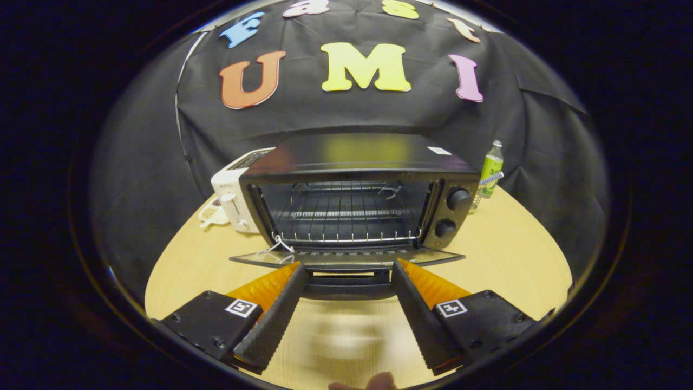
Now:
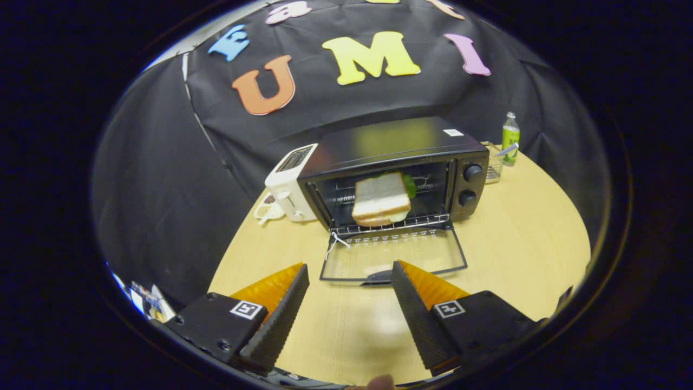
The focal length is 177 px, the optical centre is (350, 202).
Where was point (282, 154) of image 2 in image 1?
[242, 153]
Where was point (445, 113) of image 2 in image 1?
[426, 135]
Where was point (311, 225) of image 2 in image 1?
[255, 238]
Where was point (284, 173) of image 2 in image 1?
[233, 172]
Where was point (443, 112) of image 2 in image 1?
[423, 134]
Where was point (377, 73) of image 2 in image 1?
[364, 85]
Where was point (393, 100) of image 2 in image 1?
[373, 115]
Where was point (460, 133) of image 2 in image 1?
[447, 152]
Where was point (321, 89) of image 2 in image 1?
[303, 92]
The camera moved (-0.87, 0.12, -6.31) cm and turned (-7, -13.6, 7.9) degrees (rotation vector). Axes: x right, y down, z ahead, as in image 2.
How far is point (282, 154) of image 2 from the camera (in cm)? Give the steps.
In image 1: (242, 153)
Lens distortion: too large to triangulate
Depth by eye ≈ 70.5 cm
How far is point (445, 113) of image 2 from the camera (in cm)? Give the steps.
In image 1: (426, 135)
Lens distortion: too large to triangulate
Depth by eye ≈ 54.2 cm
